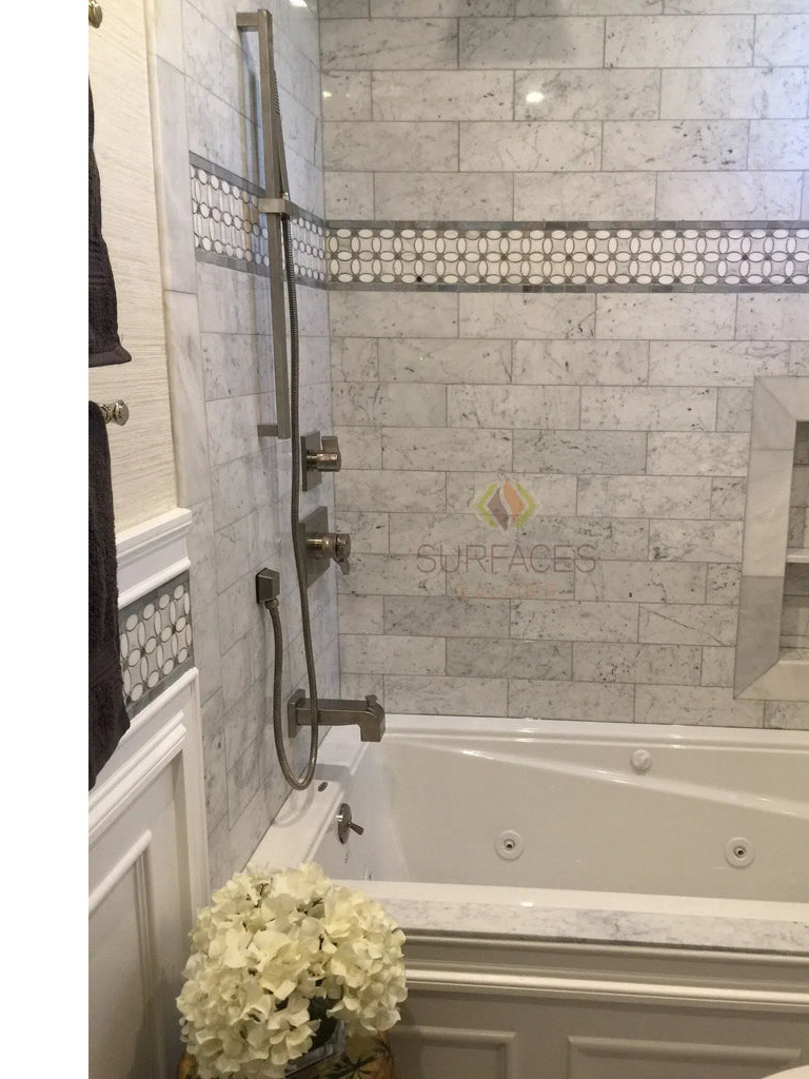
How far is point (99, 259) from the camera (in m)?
0.91
